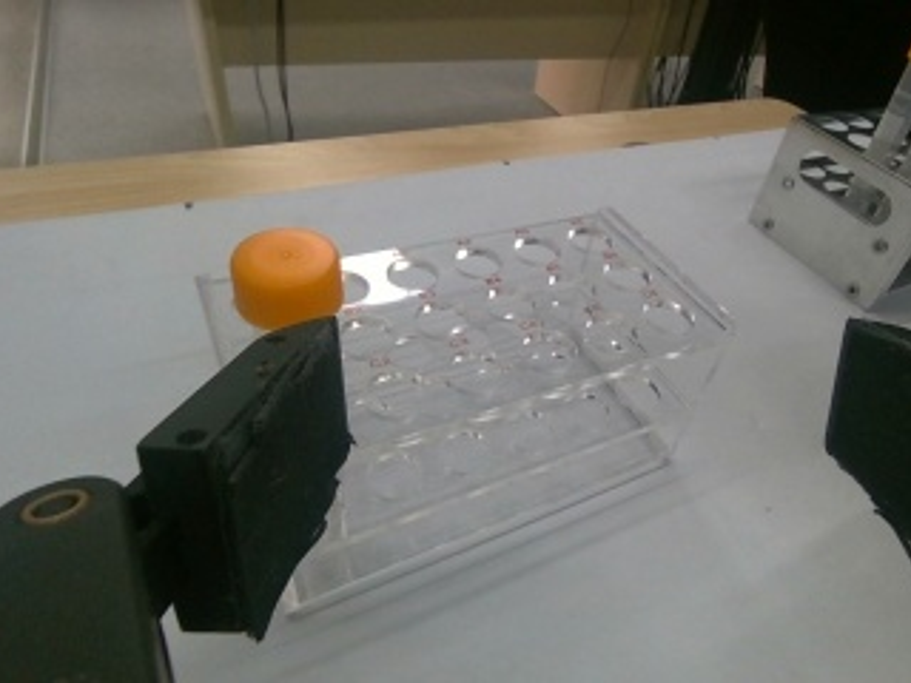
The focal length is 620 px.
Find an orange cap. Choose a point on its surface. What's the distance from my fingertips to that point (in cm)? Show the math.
Where the fingertips would meet: at (578, 352), depth ~ 11.2 cm
Orange cap: at (286, 277), depth ~ 11.6 cm
Forward = object depth - fingertip depth = 11.6 - 11.2 = 0.4 cm
Right of the fingertips ~ -5.5 cm
Down from the fingertips ~ -1.4 cm
Straight-line distance = sqrt(forward**2 + right**2 + down**2) = sqrt(0.4**2 + (-5.5)**2 + (-1.4)**2) = 5.7 cm
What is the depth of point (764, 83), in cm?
146.3
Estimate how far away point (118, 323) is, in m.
0.266
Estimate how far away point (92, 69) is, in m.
2.020
